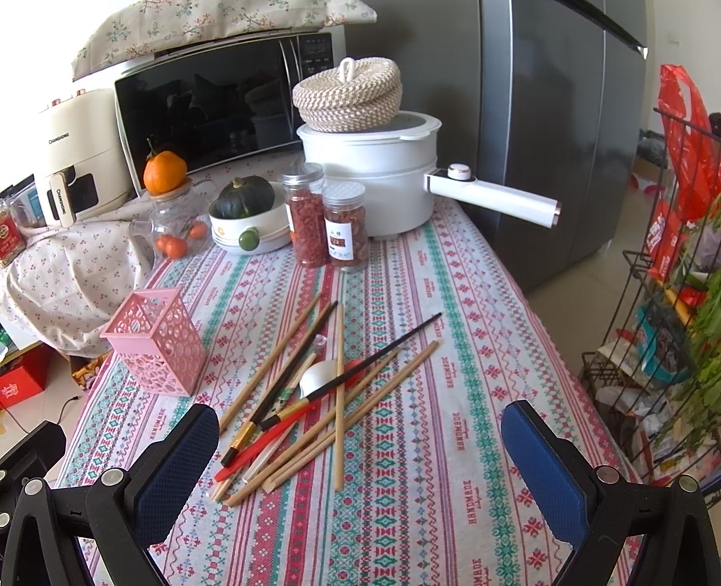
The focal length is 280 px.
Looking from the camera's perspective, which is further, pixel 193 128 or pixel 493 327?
pixel 193 128

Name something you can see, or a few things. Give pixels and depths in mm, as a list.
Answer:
- white ceramic spoon (317, 376): 326 mm
- dark green squash (245, 203): 492 mm
- lidded woven basket (348, 95): 379 mm
- long handle (499, 197): 434 mm

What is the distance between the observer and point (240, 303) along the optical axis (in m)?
0.441

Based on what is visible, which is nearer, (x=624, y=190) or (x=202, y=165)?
(x=202, y=165)

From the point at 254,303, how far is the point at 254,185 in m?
0.209

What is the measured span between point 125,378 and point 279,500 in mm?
267

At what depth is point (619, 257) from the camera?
1057 mm

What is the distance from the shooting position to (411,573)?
0.591ft

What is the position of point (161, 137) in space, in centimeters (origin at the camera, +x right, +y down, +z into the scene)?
(-38.8, -31.9, 49.5)

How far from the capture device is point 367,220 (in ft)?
1.651

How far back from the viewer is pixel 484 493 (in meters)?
0.225

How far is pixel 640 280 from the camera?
289mm

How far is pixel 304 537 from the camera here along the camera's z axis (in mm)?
211

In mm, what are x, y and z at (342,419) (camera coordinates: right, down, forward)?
(-18, 105, 286)

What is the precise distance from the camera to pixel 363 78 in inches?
15.95

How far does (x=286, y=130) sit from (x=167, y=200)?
0.296m

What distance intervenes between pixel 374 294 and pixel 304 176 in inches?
7.18

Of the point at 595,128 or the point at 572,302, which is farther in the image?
the point at 572,302
